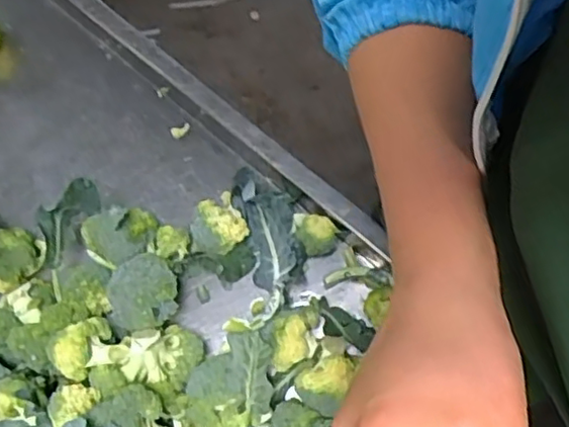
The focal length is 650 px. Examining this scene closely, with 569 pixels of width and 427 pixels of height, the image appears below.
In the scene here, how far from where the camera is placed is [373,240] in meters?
0.577

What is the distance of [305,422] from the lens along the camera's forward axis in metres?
0.509

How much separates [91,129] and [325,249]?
0.270m

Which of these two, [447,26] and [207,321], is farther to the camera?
[207,321]

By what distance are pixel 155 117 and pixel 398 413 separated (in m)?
0.485

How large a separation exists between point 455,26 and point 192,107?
14.66 inches

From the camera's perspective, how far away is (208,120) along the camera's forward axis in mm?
651

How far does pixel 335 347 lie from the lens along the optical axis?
545mm

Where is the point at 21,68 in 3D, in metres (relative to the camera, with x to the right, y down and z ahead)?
(-0.274, -0.151, 0.685)

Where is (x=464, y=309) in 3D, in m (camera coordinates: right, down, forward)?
(0.074, 0.039, 0.264)

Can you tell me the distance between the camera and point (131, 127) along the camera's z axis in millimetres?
659

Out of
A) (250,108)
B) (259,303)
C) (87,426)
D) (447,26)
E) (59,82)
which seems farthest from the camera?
(250,108)

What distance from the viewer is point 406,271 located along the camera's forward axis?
0.935 feet

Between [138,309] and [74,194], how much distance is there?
0.112 metres

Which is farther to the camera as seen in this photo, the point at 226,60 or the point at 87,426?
the point at 226,60

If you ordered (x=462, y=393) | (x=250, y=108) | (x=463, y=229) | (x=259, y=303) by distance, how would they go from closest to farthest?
(x=462, y=393) → (x=463, y=229) → (x=259, y=303) → (x=250, y=108)

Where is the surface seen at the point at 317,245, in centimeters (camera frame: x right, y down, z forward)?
(3.0, 2.9, 58.6)

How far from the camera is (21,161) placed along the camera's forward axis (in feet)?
2.125

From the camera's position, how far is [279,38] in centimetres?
159.7

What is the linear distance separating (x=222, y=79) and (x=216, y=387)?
1154 mm

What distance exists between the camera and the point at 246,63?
1.572 metres

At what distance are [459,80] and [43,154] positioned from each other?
1.518 feet

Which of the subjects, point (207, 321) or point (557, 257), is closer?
point (557, 257)
